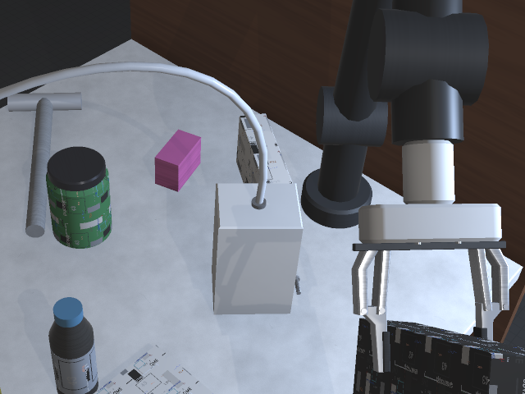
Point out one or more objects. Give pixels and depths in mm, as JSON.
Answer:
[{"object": "bottle", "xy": [73, 349], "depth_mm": 914}, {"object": "hammer", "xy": [41, 148], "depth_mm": 1250}]

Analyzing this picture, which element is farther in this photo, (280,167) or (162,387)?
(280,167)

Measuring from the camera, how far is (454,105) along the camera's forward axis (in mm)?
690

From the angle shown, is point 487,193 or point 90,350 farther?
point 487,193

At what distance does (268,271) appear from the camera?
40.74 inches

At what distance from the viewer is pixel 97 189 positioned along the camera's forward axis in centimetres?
108.8

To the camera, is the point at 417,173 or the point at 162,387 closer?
the point at 417,173

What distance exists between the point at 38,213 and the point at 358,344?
1.710 feet

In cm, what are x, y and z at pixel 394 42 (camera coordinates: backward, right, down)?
(-67.5, 10.3, -12.0)

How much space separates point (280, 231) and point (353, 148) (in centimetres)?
20.2

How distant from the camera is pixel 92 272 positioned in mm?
1122

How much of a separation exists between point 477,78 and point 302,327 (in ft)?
1.595

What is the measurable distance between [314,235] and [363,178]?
11.4 centimetres

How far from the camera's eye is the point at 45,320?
1.061 metres

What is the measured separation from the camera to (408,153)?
2.293 ft

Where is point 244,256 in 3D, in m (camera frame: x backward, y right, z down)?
(-1.014, -0.021, 0.069)

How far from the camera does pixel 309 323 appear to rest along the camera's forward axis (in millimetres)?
1087

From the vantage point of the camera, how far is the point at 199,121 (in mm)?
1360
